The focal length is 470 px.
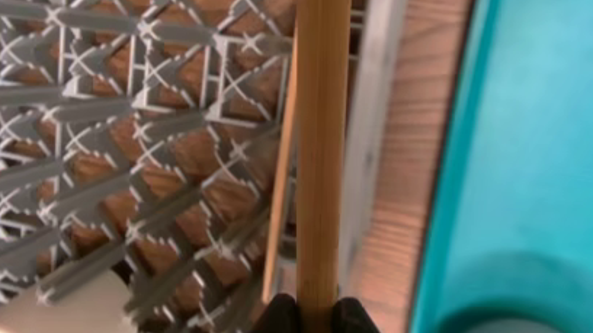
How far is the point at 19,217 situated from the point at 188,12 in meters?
0.201

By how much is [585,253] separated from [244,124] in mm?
232

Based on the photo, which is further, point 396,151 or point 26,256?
point 26,256

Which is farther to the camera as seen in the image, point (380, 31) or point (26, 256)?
point (26, 256)

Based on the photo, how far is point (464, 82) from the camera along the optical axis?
0.280 metres

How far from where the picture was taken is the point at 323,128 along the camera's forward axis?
7.6cm

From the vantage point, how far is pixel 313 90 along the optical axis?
0.074 meters

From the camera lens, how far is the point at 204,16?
0.986 ft

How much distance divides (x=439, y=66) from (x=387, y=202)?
0.311ft

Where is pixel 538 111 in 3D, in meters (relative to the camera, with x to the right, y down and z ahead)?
(0.148, -0.034, 0.280)

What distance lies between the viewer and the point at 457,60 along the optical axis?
0.939 ft

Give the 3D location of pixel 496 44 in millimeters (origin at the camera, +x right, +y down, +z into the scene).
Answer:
(121, -74, 277)

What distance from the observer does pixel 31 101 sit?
0.331 metres

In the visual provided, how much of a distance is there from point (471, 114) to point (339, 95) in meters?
0.236

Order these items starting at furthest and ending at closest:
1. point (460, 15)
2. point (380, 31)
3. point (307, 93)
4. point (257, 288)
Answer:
point (257, 288)
point (460, 15)
point (380, 31)
point (307, 93)

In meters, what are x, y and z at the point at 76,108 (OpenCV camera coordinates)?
(-0.148, -0.039, 0.323)

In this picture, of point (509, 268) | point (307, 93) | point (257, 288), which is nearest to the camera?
point (307, 93)

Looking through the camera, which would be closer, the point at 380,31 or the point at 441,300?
the point at 380,31

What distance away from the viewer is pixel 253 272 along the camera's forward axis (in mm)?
329

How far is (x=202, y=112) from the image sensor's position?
0.307 meters

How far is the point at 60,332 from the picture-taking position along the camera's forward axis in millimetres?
275

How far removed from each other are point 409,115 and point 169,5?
0.169 m

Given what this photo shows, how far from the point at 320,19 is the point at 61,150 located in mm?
315
